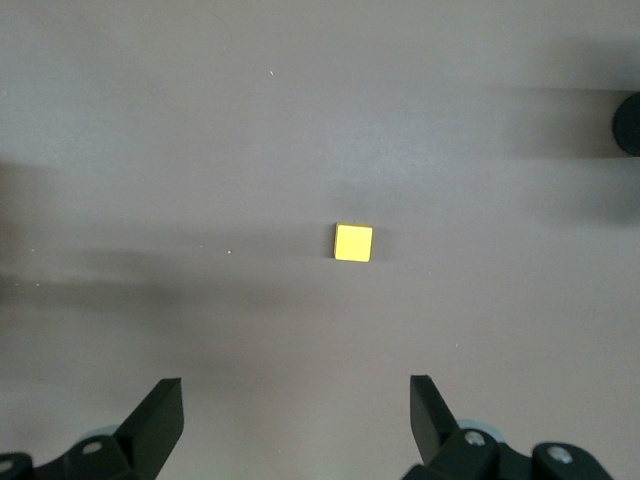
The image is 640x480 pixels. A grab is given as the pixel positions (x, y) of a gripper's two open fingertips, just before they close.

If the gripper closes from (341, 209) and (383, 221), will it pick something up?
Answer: No

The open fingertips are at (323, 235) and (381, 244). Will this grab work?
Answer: Yes

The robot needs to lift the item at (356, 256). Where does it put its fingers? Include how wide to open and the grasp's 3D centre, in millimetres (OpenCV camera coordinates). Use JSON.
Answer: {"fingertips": [[329, 238], [375, 242]], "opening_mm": 69, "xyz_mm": [44, -2, 580]}

